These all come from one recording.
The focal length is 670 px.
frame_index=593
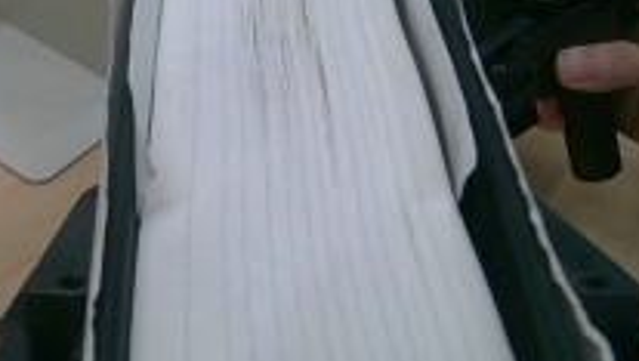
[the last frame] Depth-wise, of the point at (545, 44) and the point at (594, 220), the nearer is the point at (545, 44).
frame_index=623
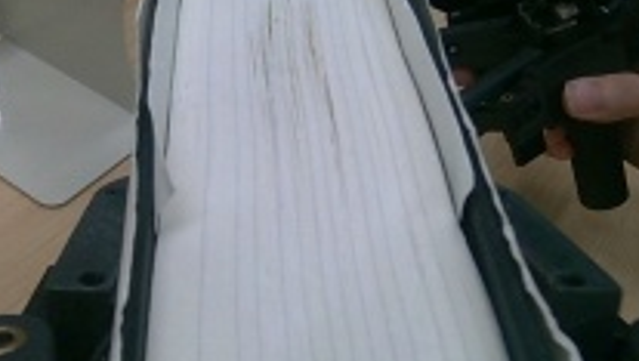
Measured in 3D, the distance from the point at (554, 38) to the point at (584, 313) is 25.4 centimeters.
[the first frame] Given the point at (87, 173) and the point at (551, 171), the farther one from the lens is the point at (551, 171).
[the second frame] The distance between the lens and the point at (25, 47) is 40.3 centimeters.
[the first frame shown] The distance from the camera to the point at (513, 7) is 32.0 centimeters.
